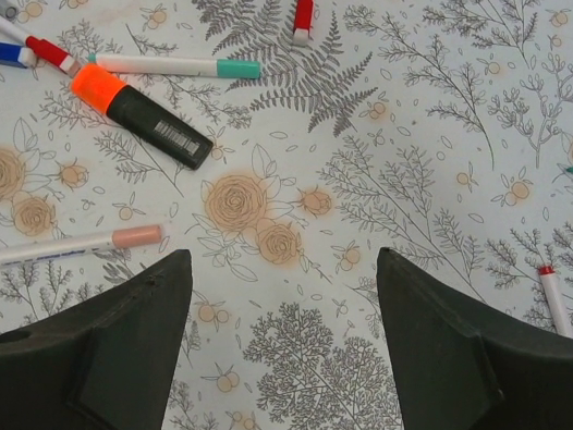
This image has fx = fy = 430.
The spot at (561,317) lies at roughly eleven inches from the camera.
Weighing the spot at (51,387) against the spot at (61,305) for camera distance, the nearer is the spot at (51,387).
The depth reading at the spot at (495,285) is twelve inches.
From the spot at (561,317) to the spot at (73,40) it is sixteen inches.
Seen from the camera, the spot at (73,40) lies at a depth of twelve inches.
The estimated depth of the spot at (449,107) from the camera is twelve inches.
